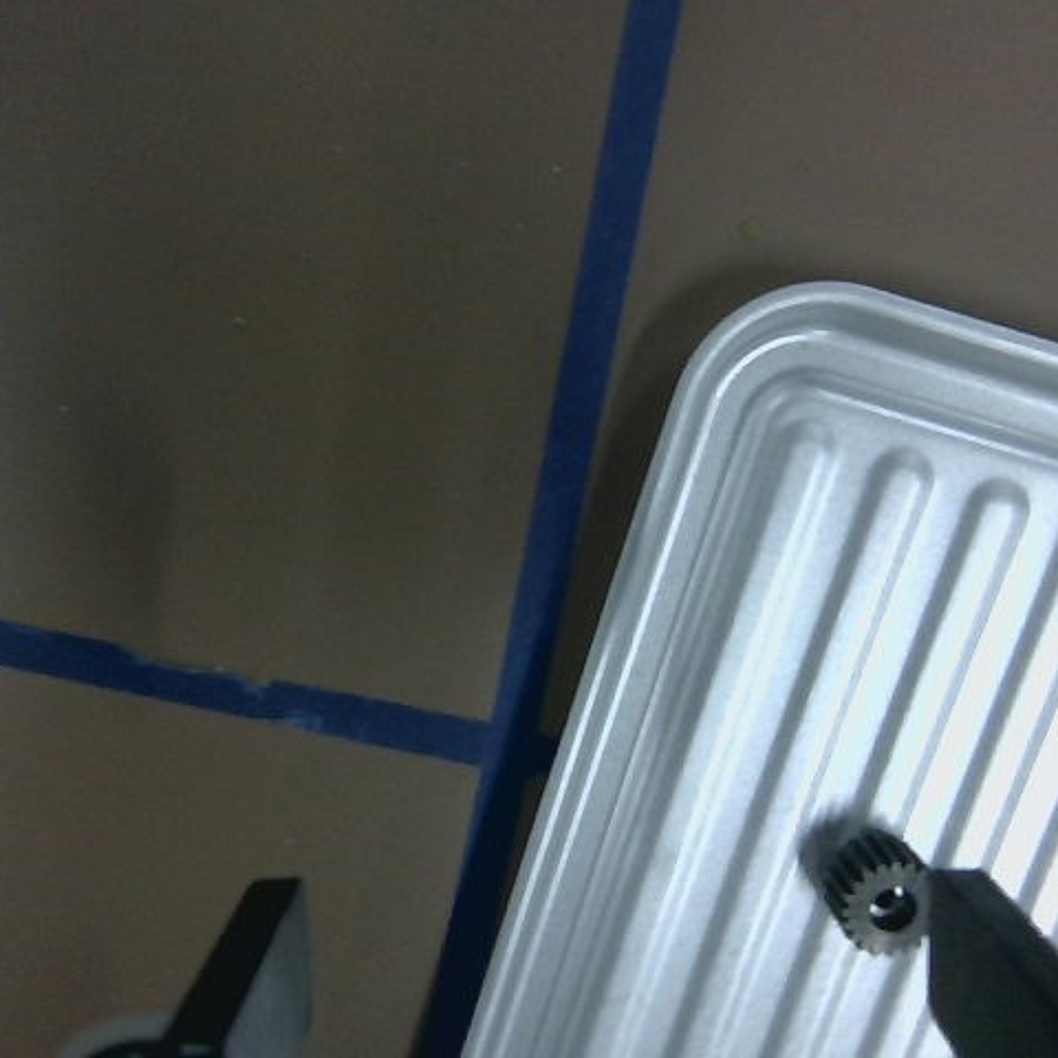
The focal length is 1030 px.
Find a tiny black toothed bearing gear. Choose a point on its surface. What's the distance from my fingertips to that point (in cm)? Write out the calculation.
Where the fingertips would meet: pixel (611, 898), depth ≈ 16.0 cm
Tiny black toothed bearing gear: pixel (876, 876), depth ≈ 20.6 cm
Forward = object depth − fingertip depth = 20.6 − 16.0 = 4.6 cm
Right of the fingertips ≈ 5.7 cm
Down from the fingertips ≈ 1.2 cm
Total distance = √(forward² + right² + down²) = √(4.6² + 5.7² + 1.2²) = 7.4 cm
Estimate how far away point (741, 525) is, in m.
0.208
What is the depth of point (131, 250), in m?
0.206
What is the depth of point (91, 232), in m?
0.206
